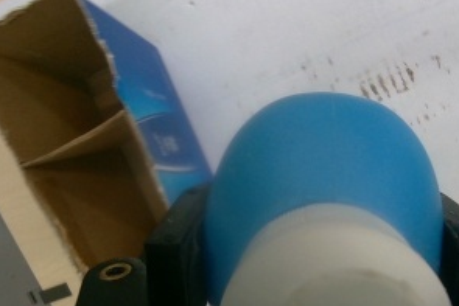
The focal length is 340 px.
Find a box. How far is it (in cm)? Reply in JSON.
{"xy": [75, 84], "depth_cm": 37.7}
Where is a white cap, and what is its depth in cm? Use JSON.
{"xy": [336, 303], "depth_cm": 5.4}
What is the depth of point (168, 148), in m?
0.302
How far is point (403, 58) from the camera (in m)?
0.388
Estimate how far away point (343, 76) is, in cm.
39.4
